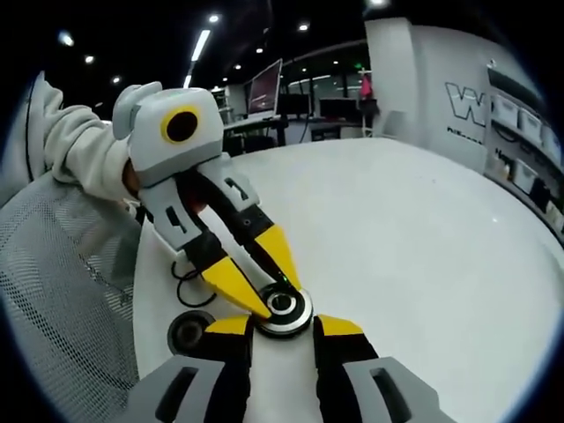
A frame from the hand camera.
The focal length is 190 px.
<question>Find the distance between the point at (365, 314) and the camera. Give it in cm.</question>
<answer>The point at (365, 314) sits about 12 cm away.</answer>
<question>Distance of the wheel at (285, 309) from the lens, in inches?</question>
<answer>It's roughly 4 in from the lens.</answer>
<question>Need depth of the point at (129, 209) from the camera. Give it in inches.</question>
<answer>Somewhere near 26 in.</answer>
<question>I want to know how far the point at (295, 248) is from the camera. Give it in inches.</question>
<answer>It's about 8 in away.</answer>
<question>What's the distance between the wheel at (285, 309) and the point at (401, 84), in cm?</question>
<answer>Around 259 cm, point to point.</answer>
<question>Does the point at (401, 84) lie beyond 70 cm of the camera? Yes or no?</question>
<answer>yes</answer>
